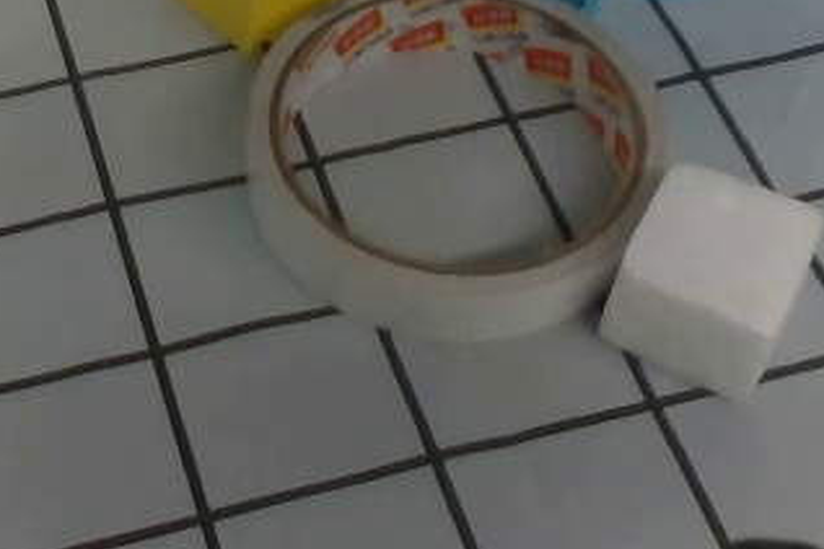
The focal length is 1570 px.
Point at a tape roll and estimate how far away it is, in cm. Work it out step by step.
Location: (478, 301)
Endpoints: (251, 90), (639, 220)
Apparent span = √((639 - 251)² + (220 - 90)²) = 409 px
Physical span ≈ 9.3 cm
Depth = focal length × physical span / apparent span = 1570 × 9.3 / 409 = 35.7 cm
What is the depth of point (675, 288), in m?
0.33
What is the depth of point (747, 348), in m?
0.33
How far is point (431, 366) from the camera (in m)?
0.34
